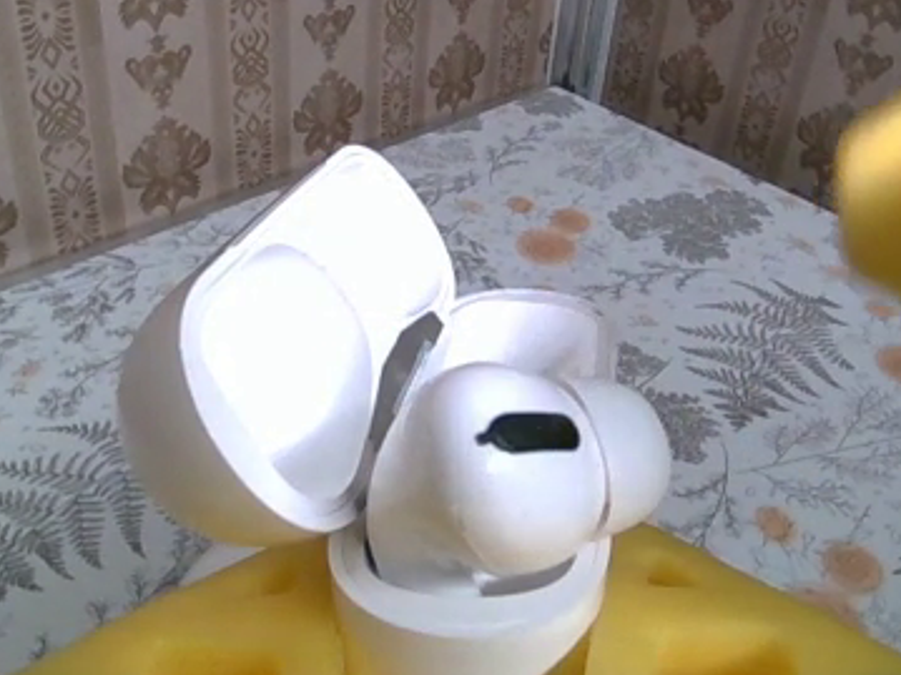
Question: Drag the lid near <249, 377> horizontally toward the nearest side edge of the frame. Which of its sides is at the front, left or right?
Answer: left

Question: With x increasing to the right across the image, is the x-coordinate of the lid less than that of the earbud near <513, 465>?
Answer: yes

